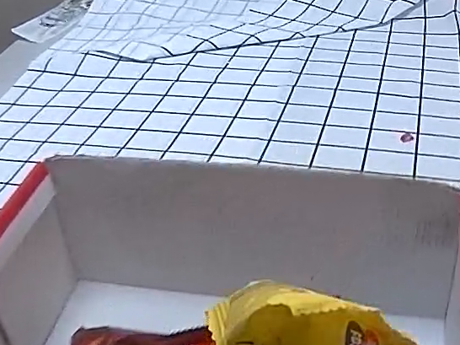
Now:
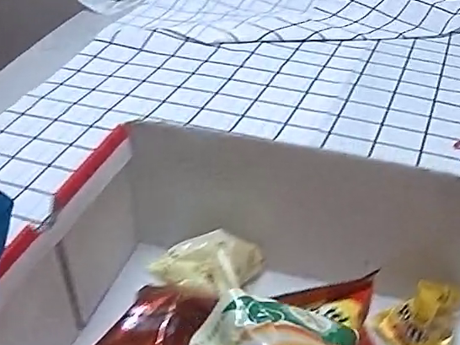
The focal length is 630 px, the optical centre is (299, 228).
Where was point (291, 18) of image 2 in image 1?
[226, 23]
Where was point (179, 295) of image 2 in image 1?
[113, 336]
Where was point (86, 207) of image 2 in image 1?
[10, 254]
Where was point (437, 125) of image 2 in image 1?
[382, 118]
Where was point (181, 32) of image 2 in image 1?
[114, 52]
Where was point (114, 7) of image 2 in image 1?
[47, 33]
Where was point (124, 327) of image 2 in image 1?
out of view
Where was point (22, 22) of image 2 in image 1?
out of view
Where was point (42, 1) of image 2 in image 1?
out of view
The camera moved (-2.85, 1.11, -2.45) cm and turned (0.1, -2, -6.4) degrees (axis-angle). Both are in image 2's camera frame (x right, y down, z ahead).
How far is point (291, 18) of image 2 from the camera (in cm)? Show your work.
In image 1: (226, 23)
Lens distortion: too large to triangulate
Estimated depth ≈ 86.2 cm
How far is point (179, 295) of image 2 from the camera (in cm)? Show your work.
In image 1: (113, 336)
Lens distortion: too large to triangulate
Estimated depth ≈ 38.1 cm
